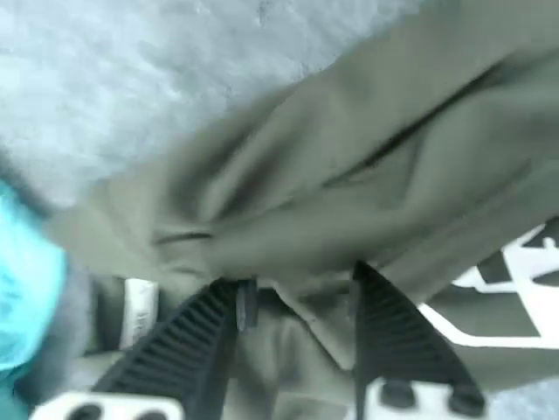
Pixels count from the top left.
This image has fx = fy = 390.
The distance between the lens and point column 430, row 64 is 12 centimetres.
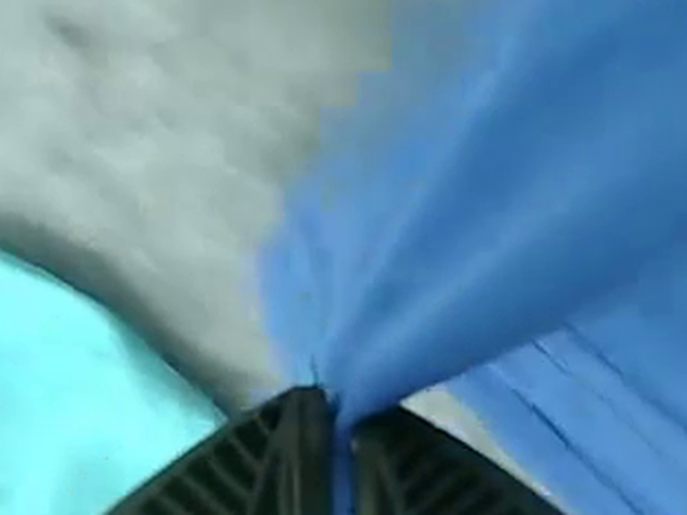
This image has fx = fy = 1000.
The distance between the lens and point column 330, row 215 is 21 centimetres.
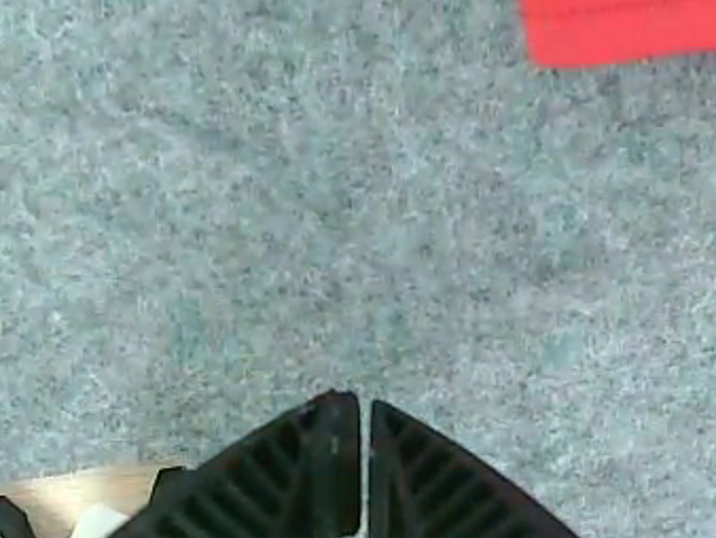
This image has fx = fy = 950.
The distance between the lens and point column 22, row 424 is 25 centimetres.
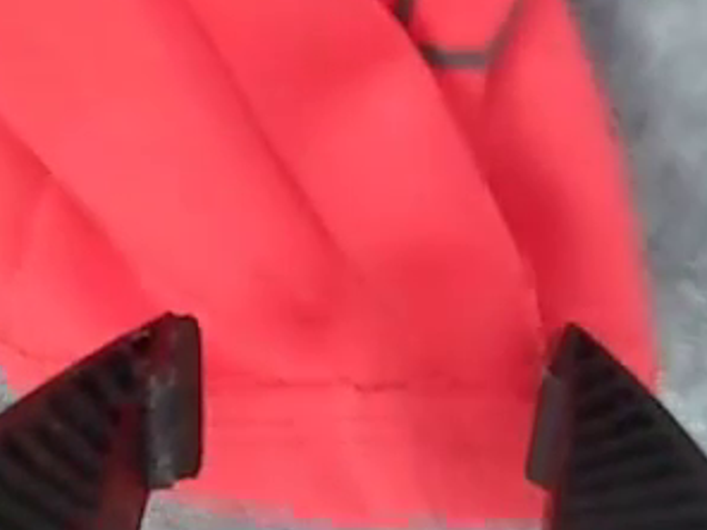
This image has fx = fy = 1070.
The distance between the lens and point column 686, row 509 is 10 centimetres.
